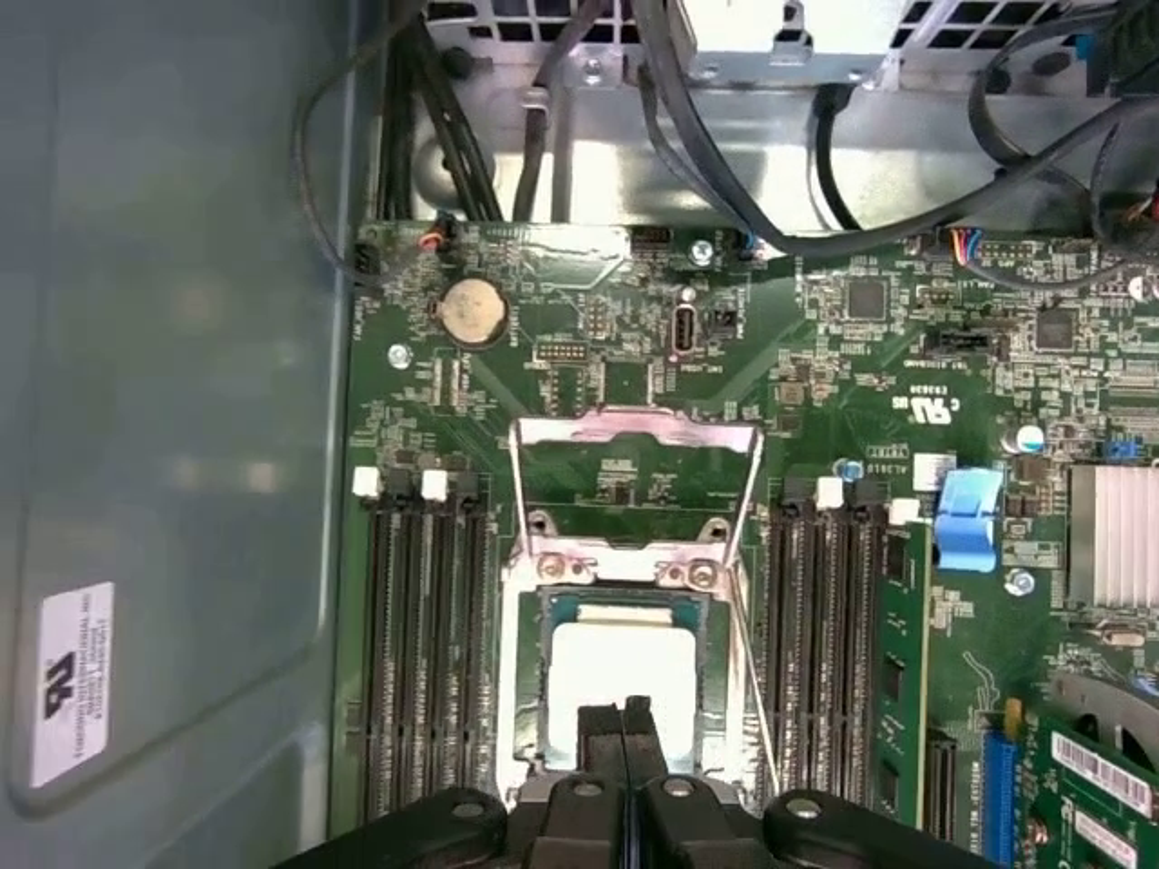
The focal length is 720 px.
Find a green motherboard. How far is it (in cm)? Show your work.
Position in the image: (576, 370)
Edges: (345, 524), (1114, 558)
Span in the image = sqrt((1114 - 345)^2 + (558 - 524)^2) = 770 px
True span: about 23.2 cm
Distance = focal length * true span / span in the image = 720 * 23.2 / 770 = 21.7 cm
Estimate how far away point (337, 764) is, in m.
0.22
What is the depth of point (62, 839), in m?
0.12
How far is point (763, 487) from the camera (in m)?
0.22
